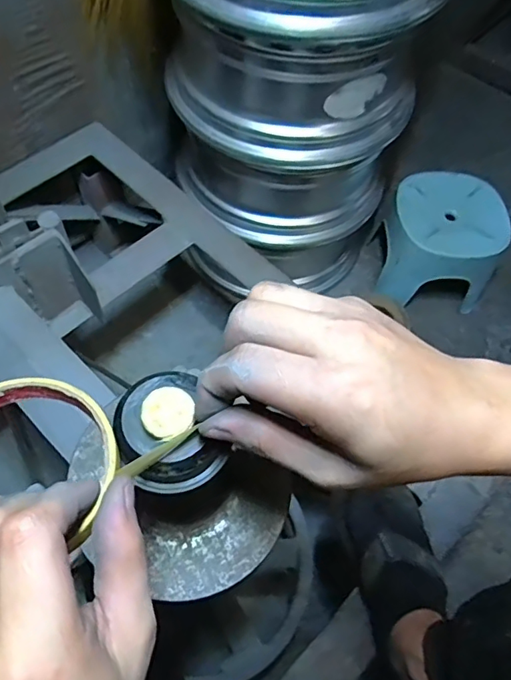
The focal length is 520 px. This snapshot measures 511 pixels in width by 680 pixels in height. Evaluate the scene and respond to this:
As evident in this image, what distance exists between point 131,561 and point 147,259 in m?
0.653

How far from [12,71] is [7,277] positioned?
1.202 feet

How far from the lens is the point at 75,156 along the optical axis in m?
0.875

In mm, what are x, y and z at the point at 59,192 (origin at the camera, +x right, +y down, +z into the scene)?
(-376, -283, 992)

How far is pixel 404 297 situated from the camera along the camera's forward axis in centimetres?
106.3

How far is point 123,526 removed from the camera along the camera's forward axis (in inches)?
8.16

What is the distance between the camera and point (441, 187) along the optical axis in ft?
3.410

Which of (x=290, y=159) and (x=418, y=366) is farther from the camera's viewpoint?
(x=290, y=159)

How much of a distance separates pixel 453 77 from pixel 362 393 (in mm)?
1460

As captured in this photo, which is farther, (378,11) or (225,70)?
(225,70)

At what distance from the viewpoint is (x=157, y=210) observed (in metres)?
0.860

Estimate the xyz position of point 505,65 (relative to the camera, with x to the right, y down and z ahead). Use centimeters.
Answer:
(61.4, -67.5, 130.2)

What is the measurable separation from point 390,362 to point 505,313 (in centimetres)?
101.5

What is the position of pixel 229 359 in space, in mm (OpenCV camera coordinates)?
(-11, 8, 218)

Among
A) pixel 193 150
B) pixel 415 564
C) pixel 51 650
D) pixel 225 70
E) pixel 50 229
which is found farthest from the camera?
pixel 193 150

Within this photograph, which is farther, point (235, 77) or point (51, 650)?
point (235, 77)

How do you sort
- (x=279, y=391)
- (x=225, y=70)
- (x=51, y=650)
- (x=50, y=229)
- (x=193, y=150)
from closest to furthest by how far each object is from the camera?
(x=51, y=650), (x=279, y=391), (x=50, y=229), (x=225, y=70), (x=193, y=150)

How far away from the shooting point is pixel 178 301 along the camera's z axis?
111.3 centimetres

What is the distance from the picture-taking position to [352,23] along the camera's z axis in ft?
2.063

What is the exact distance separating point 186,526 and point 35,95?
2.567 ft

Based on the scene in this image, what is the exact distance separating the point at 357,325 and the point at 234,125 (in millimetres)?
673

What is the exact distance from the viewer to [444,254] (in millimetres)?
964

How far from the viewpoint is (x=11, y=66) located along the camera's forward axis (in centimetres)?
78.1
